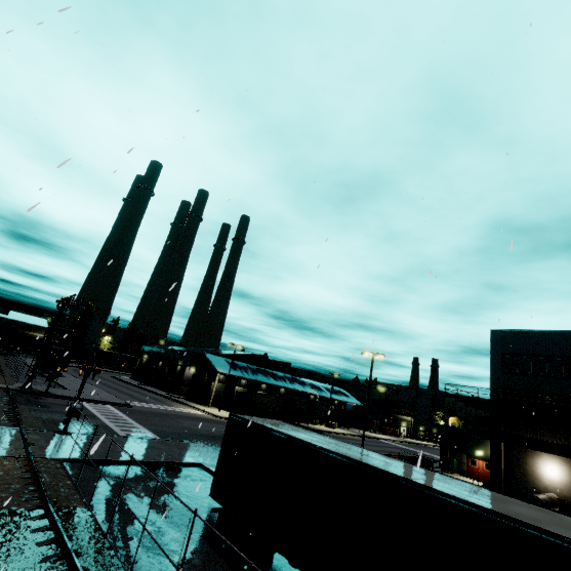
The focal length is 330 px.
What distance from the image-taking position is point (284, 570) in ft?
35.4

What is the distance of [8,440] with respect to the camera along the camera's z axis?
16.0 meters

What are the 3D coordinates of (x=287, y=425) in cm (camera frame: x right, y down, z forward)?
(9, 563, 1329)

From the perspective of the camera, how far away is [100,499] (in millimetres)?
12199

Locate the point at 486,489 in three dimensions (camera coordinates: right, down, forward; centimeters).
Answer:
(506, 515, 835)

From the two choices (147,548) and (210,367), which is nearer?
(147,548)

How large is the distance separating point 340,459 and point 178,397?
5276 centimetres

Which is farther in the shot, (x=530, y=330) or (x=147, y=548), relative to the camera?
(x=530, y=330)

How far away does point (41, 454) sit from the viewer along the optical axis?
592 inches

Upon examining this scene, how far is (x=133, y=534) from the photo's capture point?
1032cm

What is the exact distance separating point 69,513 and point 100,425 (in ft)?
52.1

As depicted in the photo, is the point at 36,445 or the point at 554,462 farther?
the point at 554,462

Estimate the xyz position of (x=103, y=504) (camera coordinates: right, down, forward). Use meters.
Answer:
(-6.35, 7.67, 11.84)

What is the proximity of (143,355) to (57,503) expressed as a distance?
238 ft

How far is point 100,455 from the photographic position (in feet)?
54.8

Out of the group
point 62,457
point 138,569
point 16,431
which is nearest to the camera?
point 138,569

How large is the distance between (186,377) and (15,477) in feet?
163

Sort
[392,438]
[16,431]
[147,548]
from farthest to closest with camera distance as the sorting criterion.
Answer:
1. [392,438]
2. [16,431]
3. [147,548]

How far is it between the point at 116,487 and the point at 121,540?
4572 mm

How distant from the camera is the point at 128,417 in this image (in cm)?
3005

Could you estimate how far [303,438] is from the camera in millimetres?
10598

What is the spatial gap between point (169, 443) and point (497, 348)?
3098cm

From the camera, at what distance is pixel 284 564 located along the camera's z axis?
11.2 meters
